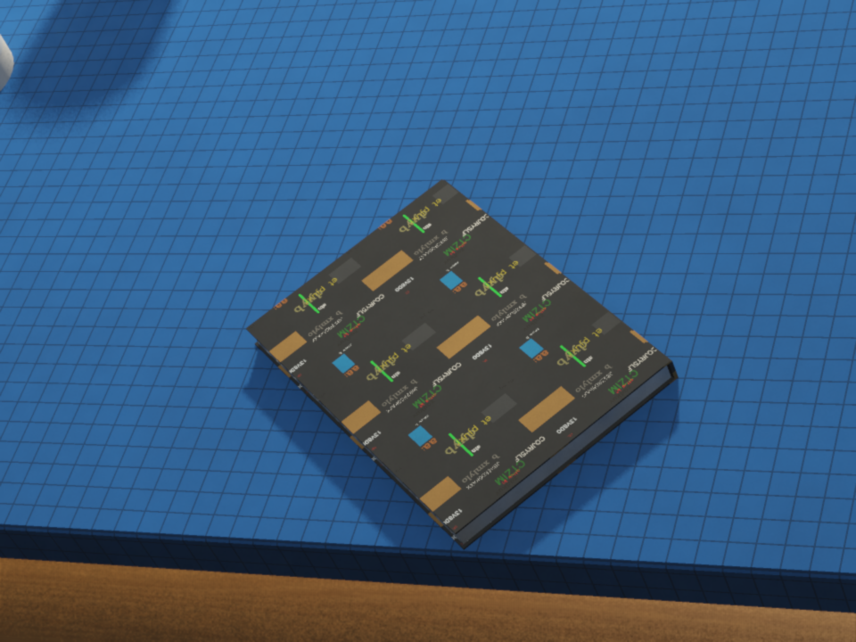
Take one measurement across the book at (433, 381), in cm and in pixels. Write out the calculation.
Real span ≈ 13.0 cm
Opposite edges: (365, 451), (550, 263)
Span in the image = √((550 - 365)² + (451 - 263)²) = 264 px
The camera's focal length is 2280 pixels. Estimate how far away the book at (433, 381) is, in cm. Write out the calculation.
Depth = focal length · real span / span in the image = 2280 · 13.0 / 264 = 112.3 cm
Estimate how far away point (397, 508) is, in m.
1.039
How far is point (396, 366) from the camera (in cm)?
107.9
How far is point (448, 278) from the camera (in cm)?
110.6
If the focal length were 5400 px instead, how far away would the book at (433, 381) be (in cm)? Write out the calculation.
Depth = focal length · real span / span in the image = 5400 · 13.0 / 264 = 265.9 cm
